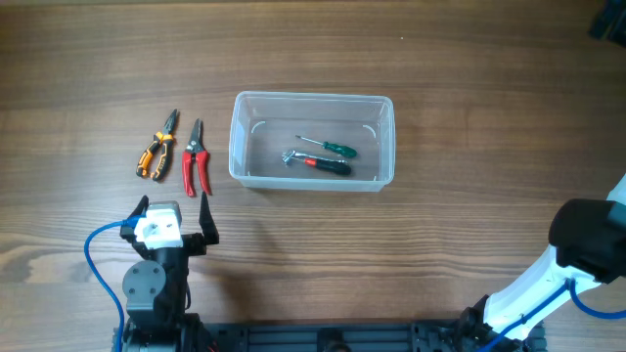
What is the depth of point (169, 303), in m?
0.616
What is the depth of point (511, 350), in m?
0.684
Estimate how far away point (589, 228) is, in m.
0.466
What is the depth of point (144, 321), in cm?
59.7
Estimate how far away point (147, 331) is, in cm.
63.4
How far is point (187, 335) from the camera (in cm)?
63.4
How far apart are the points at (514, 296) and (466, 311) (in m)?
0.120
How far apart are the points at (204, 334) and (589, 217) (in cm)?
57.5
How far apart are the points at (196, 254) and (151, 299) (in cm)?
16.7
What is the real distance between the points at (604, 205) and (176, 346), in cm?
54.4
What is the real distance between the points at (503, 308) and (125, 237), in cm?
58.1
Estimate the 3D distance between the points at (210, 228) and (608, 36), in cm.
64.5
